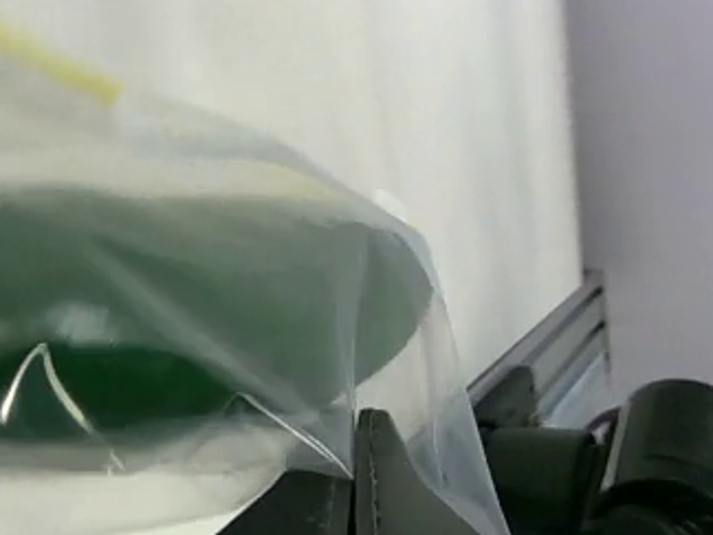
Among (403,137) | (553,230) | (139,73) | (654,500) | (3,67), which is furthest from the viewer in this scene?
(553,230)

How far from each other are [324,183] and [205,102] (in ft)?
0.227

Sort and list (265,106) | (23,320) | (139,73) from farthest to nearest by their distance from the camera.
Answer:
1. (265,106)
2. (139,73)
3. (23,320)

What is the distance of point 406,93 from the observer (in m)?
0.419

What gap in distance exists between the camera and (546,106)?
24.21 inches

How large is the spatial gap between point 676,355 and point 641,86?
22.1 cm

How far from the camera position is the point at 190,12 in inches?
11.12

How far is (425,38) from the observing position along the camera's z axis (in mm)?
441

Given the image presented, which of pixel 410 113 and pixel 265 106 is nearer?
pixel 265 106

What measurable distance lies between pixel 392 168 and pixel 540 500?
0.579 feet

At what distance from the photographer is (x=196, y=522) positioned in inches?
10.81

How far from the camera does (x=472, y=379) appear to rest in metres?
0.486

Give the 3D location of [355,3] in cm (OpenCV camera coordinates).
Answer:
(-0.1, -11.3, 37.7)

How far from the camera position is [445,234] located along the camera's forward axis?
457mm

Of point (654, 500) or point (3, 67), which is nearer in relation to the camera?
point (3, 67)

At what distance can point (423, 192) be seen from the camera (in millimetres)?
435

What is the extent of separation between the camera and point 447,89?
0.462 metres

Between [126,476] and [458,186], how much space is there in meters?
0.279

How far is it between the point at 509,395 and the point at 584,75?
1.000ft

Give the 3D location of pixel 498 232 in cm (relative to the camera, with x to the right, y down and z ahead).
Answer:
(8.6, -2.1, 52.7)

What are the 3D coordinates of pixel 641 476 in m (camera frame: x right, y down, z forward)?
(0.126, 0.093, 0.376)

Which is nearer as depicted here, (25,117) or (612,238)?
(25,117)

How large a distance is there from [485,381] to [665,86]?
12.19 inches
